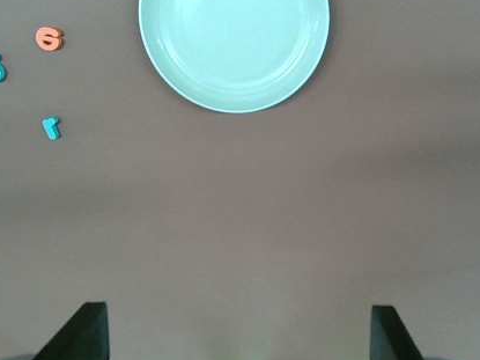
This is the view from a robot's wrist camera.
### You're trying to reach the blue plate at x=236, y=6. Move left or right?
Left.

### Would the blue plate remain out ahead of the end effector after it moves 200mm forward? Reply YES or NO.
YES.

